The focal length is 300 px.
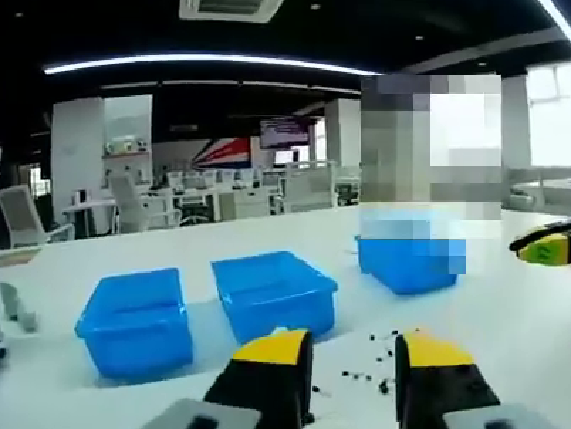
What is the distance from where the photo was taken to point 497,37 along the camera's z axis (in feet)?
9.039

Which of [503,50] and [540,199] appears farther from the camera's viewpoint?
[503,50]

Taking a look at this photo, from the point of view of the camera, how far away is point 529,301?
279 millimetres

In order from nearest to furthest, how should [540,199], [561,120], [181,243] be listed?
[181,243] < [540,199] < [561,120]

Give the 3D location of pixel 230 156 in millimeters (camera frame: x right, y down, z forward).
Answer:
(-1001, -1008, 5243)

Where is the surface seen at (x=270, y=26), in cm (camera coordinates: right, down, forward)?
(-26.8, -213.3, 294.4)

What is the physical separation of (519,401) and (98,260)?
82.4 centimetres

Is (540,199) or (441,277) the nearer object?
(441,277)

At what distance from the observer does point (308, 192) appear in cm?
265.7

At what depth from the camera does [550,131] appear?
304.6 cm

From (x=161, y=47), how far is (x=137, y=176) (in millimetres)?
1657

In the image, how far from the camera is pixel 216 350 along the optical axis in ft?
0.972

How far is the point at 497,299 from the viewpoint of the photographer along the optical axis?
1.022ft

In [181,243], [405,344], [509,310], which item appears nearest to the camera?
[405,344]

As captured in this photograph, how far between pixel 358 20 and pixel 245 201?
7.967 feet

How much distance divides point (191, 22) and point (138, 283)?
3184 mm

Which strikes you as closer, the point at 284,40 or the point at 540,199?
the point at 540,199

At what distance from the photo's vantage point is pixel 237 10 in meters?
2.343

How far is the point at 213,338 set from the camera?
32.0 centimetres

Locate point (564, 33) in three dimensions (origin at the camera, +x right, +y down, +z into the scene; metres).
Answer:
(3.130, -2.156, 1.814)

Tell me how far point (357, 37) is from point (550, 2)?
2445mm

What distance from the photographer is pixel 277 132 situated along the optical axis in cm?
349.2

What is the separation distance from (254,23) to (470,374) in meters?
3.537
